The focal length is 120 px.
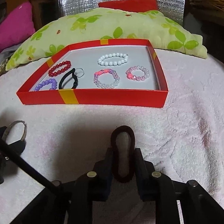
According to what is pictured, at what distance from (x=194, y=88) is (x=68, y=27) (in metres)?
0.447

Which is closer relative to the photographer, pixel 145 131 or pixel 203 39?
pixel 145 131

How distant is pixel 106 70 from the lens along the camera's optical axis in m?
0.227

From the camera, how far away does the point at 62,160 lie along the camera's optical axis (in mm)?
124

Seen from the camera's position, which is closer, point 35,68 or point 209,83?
point 209,83

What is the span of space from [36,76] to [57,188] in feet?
0.860

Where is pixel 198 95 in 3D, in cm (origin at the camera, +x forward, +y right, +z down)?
(18.3, 15.8, -3.3)

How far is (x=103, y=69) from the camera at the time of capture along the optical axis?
9.52 inches

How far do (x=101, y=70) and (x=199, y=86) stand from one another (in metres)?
0.206

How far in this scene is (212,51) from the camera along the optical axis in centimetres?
64.0

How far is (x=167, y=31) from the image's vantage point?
297mm

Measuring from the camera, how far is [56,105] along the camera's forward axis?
187mm

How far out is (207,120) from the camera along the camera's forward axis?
144 millimetres

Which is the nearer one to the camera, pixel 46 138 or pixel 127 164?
pixel 127 164

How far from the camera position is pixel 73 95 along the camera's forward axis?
6.59 inches

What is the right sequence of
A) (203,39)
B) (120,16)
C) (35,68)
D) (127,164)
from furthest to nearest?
(203,39) > (35,68) > (120,16) > (127,164)

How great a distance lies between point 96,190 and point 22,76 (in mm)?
427

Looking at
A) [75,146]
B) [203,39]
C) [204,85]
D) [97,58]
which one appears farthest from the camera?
[203,39]

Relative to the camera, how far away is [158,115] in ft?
0.515

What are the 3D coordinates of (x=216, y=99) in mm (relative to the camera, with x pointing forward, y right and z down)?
(175, 207, -30)

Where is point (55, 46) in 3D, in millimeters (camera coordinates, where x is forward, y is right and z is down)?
(364, -207, -239)

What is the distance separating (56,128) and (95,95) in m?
0.071

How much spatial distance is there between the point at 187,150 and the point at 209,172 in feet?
0.136
